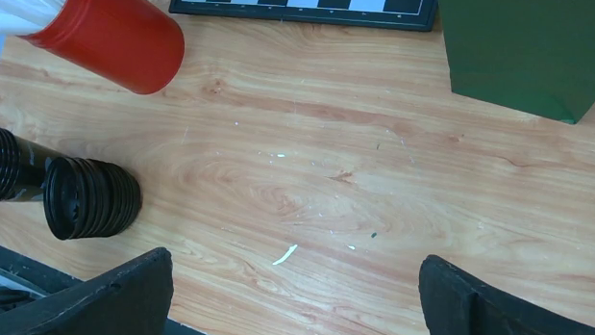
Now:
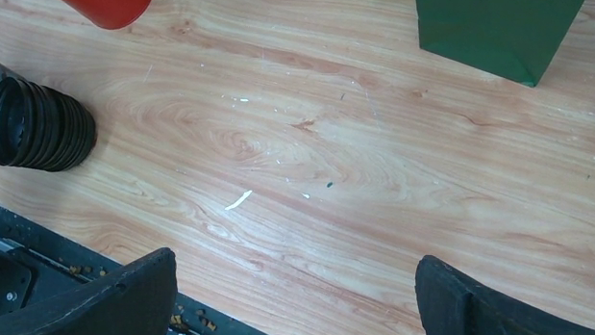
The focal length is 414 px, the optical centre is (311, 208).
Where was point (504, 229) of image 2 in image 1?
[556, 271]
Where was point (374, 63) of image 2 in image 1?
[407, 110]
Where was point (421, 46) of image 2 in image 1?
[453, 90]
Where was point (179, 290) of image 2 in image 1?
out of view
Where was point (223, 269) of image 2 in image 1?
[276, 323]
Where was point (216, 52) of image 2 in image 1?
[249, 110]
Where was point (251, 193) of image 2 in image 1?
[296, 247]
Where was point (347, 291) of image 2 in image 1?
out of view
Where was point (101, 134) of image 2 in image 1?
[146, 196]
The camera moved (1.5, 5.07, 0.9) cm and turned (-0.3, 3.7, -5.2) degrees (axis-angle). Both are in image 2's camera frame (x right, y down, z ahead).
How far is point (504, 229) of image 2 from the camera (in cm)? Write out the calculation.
Same point in image 1: (556, 271)
Lens distortion: small
Without the rotation = (556, 271) rotated by (0.3, -3.7, 5.2) degrees = (515, 287)
Disparity in y = 287 - 229 = 58 px
Pixels from centre = 287 - 208 = 79 px
Depth = (focal length * move down - pixels from centre * move ahead) / disparity = (414 * 5.07 - 79 * 0.9) / 58 = (2098.98 - 71.1) / 58 = 2027.88 / 58 = 35.0 cm
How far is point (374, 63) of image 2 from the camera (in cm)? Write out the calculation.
Same point in image 1: (407, 110)
Lens distortion: small
Without the rotation = (407, 110) rotated by (0.3, -3.7, 5.2) degrees = (388, 117)
Disparity in y = 117 - 63 = 54 px
Pixels from centre = 117 - 208 = -91 px
Depth = (focal length * move down - pixels from centre * move ahead) / disparity = (414 * 5.07 - (-91) * 0.9) / 54 = (2098.98 - (-81.9)) / 54 = 2180.88 / 54 = 40.4 cm
